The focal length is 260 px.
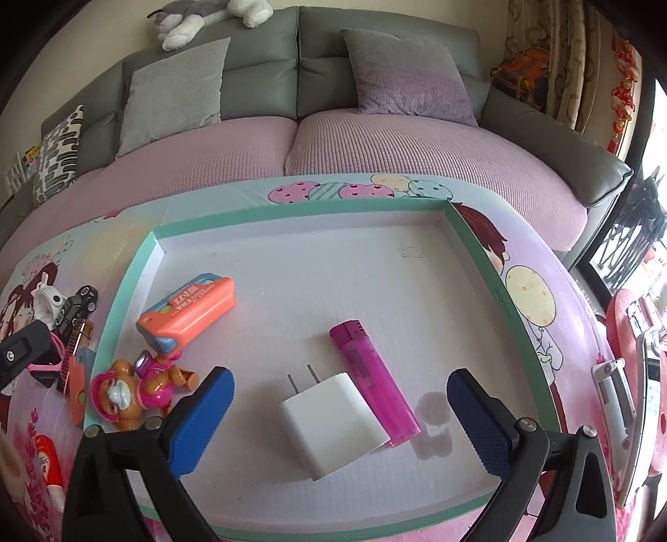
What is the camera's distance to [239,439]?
12.3 centimetres

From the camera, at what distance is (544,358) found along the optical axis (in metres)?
0.142

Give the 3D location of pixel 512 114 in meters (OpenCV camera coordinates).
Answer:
(0.643, -0.661, 0.599)

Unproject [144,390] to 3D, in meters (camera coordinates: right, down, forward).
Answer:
(-0.112, 0.055, 0.109)

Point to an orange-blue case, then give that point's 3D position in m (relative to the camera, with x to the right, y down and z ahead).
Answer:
(188, 309), at (-0.090, 0.009, 0.135)

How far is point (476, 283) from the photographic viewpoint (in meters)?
0.183

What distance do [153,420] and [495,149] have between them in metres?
0.720

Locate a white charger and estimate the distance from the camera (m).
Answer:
(334, 421), 0.108 m

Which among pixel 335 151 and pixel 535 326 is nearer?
pixel 535 326

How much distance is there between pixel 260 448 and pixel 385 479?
71 mm

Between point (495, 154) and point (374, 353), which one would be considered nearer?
point (374, 353)

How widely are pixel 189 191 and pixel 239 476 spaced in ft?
1.182

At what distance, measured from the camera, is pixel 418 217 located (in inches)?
8.84

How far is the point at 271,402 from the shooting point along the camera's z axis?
138 mm

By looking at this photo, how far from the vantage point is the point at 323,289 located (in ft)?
0.616

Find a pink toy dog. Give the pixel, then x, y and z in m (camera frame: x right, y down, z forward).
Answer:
(134, 388), at (-0.121, 0.056, 0.109)

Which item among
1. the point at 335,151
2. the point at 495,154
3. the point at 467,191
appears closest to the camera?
the point at 467,191

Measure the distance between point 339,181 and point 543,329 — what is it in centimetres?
27.6

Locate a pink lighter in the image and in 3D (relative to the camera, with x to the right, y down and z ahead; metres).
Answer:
[371,380], at (0.019, 0.048, 0.138)

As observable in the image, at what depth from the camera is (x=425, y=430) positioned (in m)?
0.127

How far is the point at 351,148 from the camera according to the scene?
1.306ft
